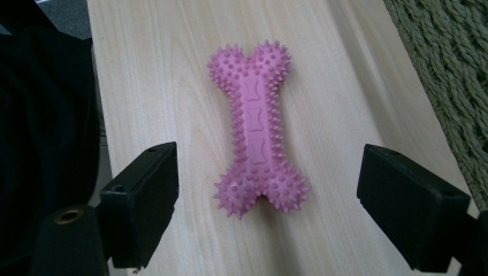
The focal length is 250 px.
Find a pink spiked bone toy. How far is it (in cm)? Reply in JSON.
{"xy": [261, 175], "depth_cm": 15.1}
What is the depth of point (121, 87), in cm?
20.2
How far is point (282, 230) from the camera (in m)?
0.169
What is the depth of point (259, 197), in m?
0.175
